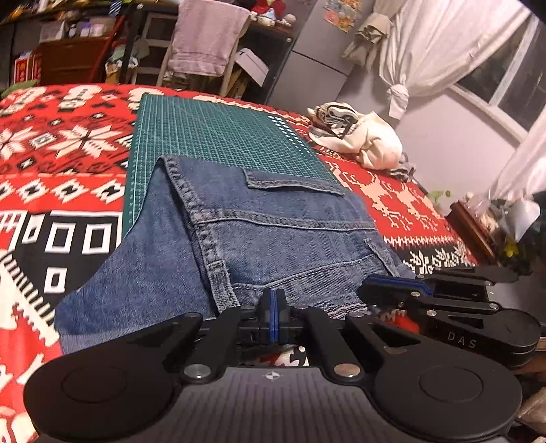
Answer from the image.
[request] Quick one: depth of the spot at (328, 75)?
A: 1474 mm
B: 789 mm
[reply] A
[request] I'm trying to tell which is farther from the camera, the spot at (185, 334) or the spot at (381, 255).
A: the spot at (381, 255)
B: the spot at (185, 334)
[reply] A
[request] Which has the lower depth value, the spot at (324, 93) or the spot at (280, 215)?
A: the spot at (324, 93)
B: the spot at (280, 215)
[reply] B
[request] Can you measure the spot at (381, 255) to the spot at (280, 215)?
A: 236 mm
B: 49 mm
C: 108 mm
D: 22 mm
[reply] C
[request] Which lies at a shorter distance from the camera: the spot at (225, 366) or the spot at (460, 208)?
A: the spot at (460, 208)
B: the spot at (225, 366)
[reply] B
